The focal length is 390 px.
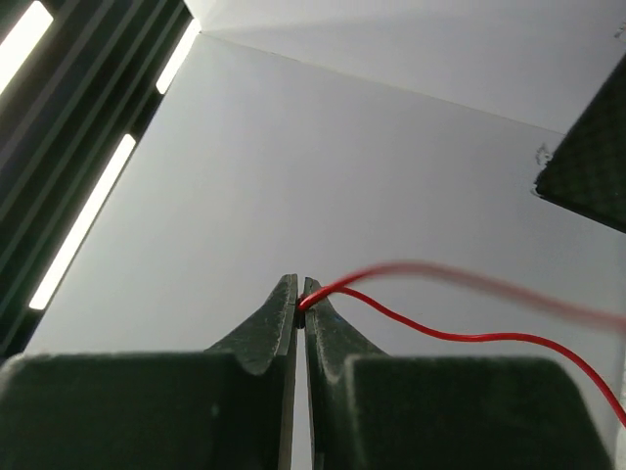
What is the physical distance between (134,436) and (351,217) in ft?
2.307

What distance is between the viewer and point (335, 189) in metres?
0.742

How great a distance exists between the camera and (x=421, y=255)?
700 millimetres

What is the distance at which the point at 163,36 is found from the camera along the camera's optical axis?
2.261 m

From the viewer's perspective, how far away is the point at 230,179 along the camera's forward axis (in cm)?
75.1

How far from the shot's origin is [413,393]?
32 millimetres

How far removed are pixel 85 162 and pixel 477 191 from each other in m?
1.917

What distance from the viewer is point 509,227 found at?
0.713m

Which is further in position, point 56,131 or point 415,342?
point 56,131

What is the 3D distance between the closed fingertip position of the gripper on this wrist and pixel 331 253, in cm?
55.6

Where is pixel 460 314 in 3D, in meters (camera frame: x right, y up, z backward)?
(0.270, -0.133, -0.666)

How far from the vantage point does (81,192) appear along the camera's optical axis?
6.494 ft

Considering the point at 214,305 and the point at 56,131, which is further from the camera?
the point at 56,131

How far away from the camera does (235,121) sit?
2.594ft

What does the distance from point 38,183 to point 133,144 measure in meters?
0.662

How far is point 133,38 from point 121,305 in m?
1.896

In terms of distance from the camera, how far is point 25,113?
157.2cm

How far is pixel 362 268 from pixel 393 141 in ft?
0.894

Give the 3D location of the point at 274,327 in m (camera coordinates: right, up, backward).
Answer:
(-0.007, -0.021, -0.091)

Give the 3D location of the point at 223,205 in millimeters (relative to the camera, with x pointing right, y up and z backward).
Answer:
(-156, 64, -735)

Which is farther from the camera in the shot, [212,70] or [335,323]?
[212,70]

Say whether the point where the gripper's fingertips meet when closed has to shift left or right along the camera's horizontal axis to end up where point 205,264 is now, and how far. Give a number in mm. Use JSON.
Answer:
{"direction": "left", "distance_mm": 180}

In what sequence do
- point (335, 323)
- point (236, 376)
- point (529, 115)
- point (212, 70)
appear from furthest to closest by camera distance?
point (212, 70) → point (529, 115) → point (335, 323) → point (236, 376)

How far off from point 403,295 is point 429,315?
56 mm

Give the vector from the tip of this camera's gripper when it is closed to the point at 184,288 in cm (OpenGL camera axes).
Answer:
(-21.5, -7.1, -53.7)

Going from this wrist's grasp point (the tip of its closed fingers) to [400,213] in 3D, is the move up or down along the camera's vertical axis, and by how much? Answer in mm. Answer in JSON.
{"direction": "up", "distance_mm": 64}

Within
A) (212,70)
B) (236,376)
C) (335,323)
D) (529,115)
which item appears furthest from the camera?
(212,70)
